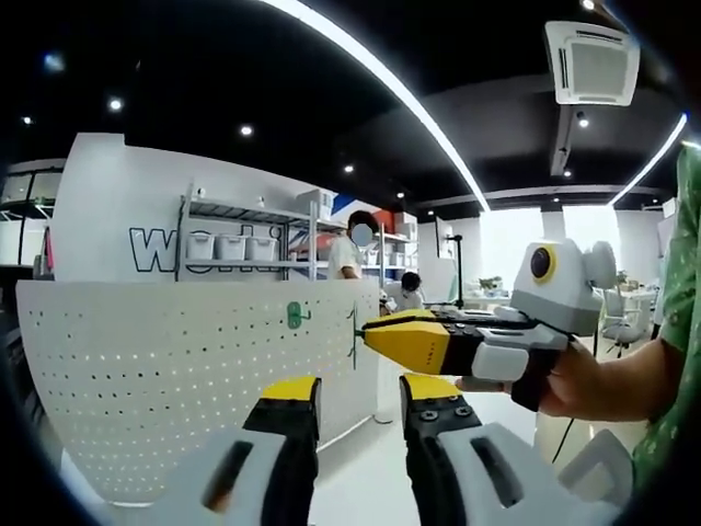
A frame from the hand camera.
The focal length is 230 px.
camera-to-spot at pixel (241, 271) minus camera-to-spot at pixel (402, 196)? approximately -2.147 metres
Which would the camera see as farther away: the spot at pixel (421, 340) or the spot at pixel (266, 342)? the spot at pixel (266, 342)
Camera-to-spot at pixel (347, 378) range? approximately 0.461 metres
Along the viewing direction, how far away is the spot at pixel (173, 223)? approximately 1.906 metres
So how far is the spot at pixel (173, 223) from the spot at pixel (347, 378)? approximately 2.552 metres
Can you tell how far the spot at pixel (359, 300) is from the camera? approximately 0.497 metres
